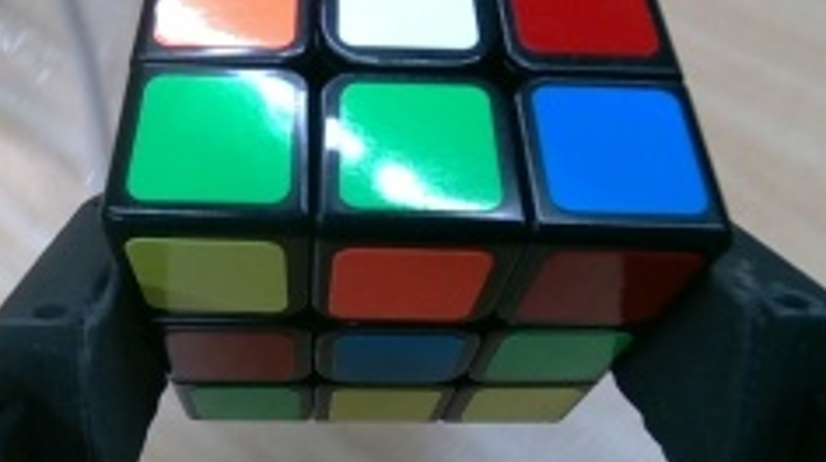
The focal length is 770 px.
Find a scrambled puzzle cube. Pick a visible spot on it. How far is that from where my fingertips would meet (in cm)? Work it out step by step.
Where the fingertips would meet: pixel (381, 219), depth ≈ 11.2 cm
Scrambled puzzle cube: pixel (418, 208), depth ≈ 6.7 cm
Forward = object depth − fingertip depth = 6.7 − 11.2 = -4.5 cm
Right of the fingertips ≈ 0.0 cm
Down from the fingertips ≈ -0.4 cm
Straight-line distance = √(forward² + right² + down²) = √((-4.5)² + 0.0² + (-0.4)²) = 4.5 cm
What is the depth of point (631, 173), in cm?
6.9
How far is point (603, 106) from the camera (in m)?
0.072
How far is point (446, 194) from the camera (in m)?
0.067
